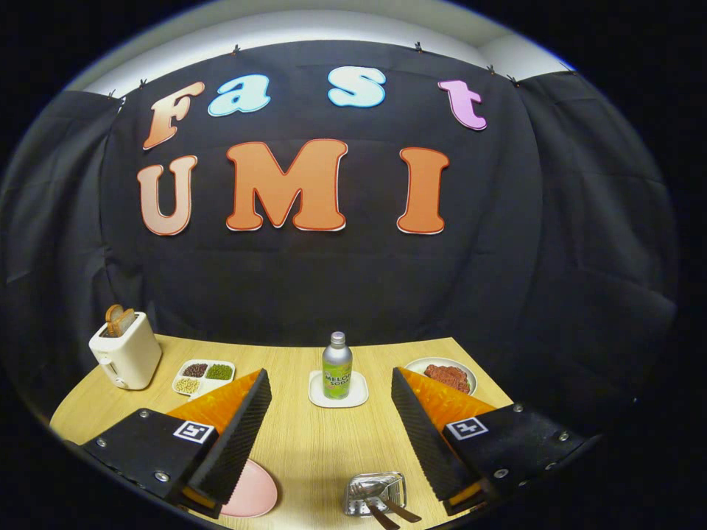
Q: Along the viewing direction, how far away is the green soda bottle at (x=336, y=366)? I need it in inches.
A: That's 16.5 in.
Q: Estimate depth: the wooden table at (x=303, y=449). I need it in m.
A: Maybe 0.306 m.
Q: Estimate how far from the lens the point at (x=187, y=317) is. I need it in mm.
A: Roughly 760 mm.
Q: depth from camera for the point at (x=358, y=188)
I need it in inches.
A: I'd say 26.7 in.
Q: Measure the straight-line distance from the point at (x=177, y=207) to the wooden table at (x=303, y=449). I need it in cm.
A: Just about 87.6 cm.
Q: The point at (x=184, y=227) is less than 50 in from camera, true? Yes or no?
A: yes
